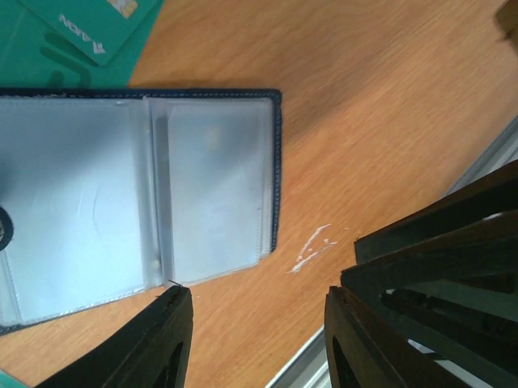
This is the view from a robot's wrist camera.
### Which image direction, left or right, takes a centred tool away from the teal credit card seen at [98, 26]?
Right.

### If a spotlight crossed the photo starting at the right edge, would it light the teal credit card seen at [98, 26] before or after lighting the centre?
After.

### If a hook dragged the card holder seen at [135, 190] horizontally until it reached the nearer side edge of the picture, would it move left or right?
Left.

